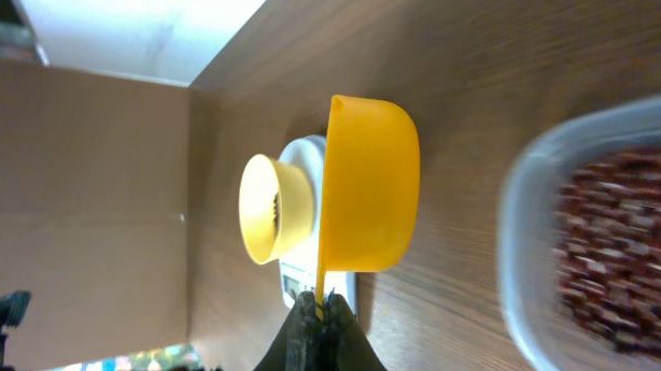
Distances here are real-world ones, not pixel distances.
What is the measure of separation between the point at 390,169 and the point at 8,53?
119.6cm

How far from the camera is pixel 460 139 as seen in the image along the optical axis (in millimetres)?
270

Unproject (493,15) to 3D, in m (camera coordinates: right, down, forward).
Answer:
(0.117, -0.122, 0.248)

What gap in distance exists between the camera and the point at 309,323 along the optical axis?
75mm

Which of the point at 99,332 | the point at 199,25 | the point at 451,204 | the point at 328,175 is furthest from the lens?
the point at 99,332

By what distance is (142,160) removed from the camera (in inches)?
40.29

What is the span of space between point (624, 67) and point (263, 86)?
50.4cm

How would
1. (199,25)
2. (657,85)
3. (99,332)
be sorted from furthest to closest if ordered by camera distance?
(99,332) > (199,25) > (657,85)

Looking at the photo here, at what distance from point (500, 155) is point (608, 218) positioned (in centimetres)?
10.1

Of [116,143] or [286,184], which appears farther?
[116,143]

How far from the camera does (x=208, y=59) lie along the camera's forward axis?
872 mm

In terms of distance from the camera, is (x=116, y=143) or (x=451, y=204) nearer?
(x=451, y=204)

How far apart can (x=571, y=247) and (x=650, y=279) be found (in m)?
0.028

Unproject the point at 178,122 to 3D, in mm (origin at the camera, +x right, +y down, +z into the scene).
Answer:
(-473, -197, 1074)

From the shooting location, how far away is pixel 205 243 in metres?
0.905

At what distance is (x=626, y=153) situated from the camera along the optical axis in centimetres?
14.1

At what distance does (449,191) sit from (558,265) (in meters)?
0.117

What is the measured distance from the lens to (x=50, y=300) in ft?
2.994

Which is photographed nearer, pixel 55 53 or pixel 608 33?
pixel 608 33

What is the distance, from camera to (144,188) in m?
1.026

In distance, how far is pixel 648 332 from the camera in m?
0.142

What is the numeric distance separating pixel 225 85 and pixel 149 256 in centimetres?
59.2

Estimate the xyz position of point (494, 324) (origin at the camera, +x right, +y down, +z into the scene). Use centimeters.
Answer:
(11.4, 9.7, 24.4)
